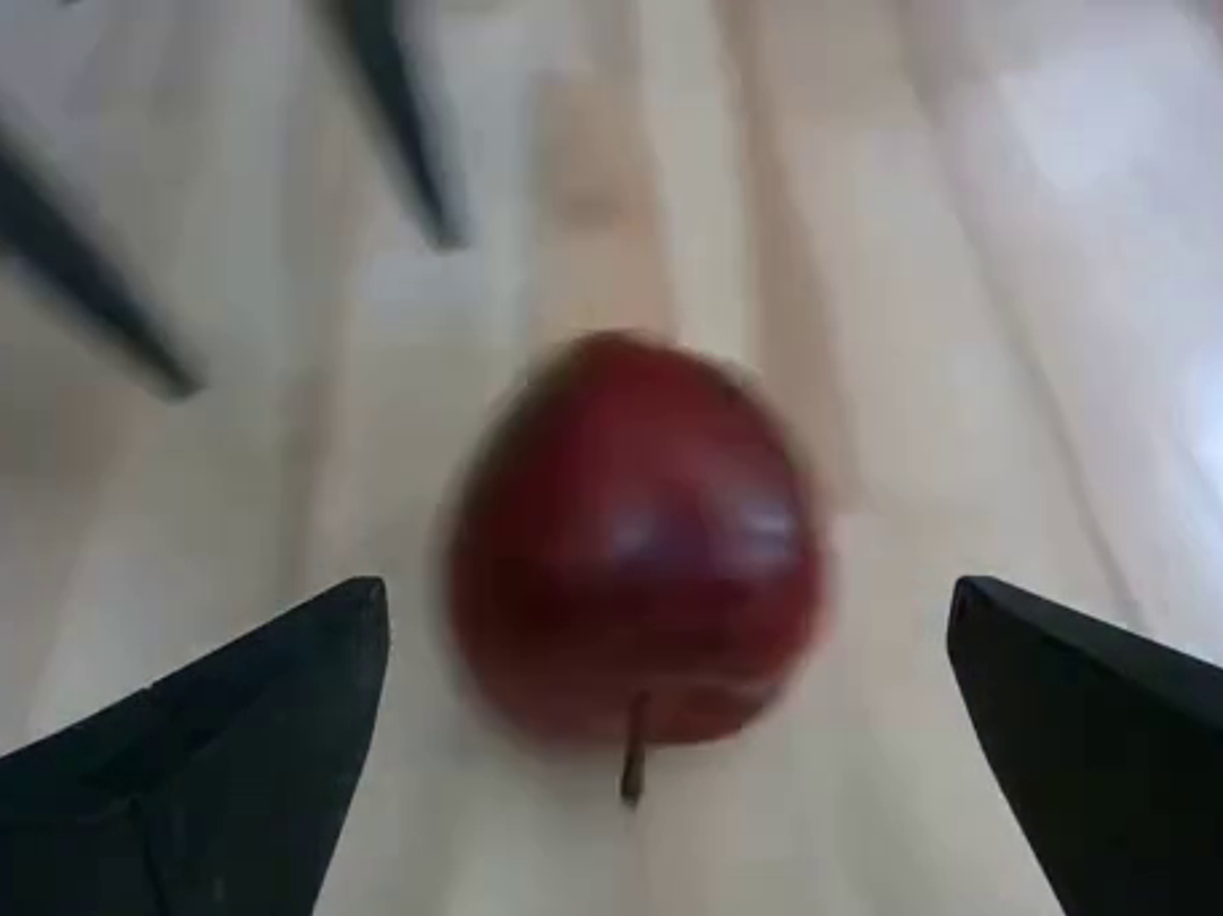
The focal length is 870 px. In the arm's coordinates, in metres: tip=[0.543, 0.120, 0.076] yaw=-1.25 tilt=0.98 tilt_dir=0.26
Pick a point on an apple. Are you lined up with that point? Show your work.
Apple: pixel (638, 547)
Going straight down, the gripper lands at: (650, 737)
Gap right in the image ≈ -0.005 m
Gap up in the image ≈ 0.019 m
Image right, in the arm's axes = (cos(yaw), sin(yaw)) = (cos(-1.25), sin(-1.25)) = (0.315, -0.949)
Image up, in the arm's axes = (-sin(yaw), cos(yaw)) = (0.949, 0.315)
Move = gap right * image right + gap up * image up = -0.005 * (0.315, -0.949) + 0.019 * (0.949, 0.315) = (0.016, 0.011) m
New position = tip + move = (0.543, 0.120) + (0.016, 0.011) = (0.559, 0.131) m
Distance to move = sqrt(0.016^2 + 0.011^2) = 0.019 m
Lined up (within 0.02 m)? 0.019 < 0.02, so yes
